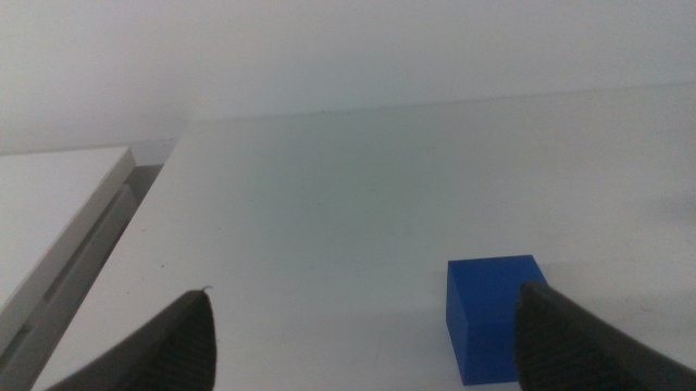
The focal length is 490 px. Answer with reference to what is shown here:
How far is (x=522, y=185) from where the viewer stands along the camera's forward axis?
0.452 m

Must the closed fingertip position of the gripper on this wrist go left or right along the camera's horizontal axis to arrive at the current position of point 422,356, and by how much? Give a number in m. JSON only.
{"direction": "right", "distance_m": 0.039}

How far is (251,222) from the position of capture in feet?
1.439

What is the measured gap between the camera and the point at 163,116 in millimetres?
629

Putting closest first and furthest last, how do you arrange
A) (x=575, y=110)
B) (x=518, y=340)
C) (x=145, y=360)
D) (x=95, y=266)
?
1. (x=145, y=360)
2. (x=518, y=340)
3. (x=95, y=266)
4. (x=575, y=110)

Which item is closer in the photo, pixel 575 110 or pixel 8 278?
pixel 8 278

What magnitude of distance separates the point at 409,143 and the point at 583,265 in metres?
0.236

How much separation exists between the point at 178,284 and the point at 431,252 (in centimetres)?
19.6

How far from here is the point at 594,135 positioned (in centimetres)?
51.8

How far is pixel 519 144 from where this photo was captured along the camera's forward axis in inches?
20.29

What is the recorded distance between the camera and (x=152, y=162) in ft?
2.179

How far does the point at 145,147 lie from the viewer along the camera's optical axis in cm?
65.2

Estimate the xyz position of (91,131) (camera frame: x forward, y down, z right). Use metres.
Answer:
(0.639, -0.086, -0.338)

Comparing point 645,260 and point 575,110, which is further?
point 575,110

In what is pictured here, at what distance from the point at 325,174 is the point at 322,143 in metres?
0.070

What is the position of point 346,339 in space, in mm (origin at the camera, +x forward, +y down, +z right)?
(319, 92, -5)

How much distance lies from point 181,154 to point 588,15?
0.494 meters

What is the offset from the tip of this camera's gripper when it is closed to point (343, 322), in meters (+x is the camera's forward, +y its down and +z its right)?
(0.213, 0.055, -0.011)

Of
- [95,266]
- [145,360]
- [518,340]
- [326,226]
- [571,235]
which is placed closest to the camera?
[145,360]

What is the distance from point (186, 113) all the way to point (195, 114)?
0.035 ft

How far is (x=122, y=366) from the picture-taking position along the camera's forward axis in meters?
0.083

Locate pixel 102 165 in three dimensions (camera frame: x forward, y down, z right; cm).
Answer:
(55.9, -3.7, -28.3)

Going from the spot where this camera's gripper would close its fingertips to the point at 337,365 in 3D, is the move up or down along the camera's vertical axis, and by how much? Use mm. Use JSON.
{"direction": "down", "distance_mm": 75}

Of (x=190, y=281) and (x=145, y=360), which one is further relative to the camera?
(x=190, y=281)

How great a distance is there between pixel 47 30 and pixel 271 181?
1.090 feet

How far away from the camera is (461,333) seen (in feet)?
0.900

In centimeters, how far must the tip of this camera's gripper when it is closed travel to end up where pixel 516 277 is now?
18.2
